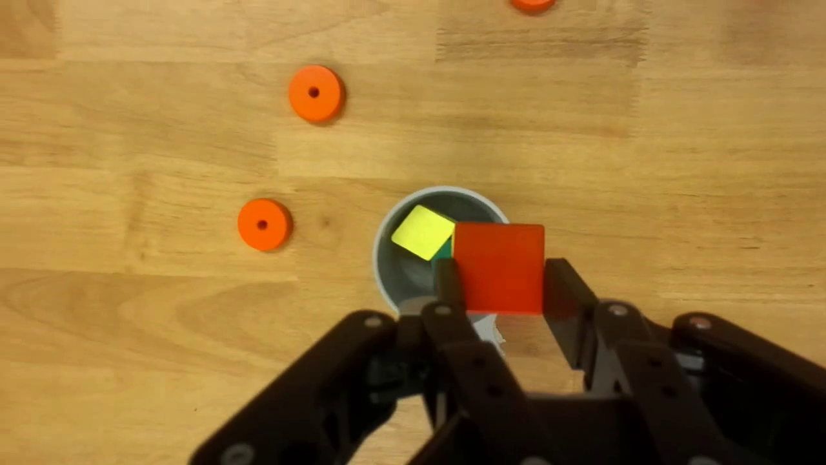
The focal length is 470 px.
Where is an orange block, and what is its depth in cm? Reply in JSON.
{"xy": [497, 249], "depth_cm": 17.2}
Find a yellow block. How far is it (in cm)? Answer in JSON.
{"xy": [423, 233], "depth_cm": 29.3}
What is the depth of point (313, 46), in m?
0.321
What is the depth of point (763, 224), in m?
0.314
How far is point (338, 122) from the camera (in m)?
0.326
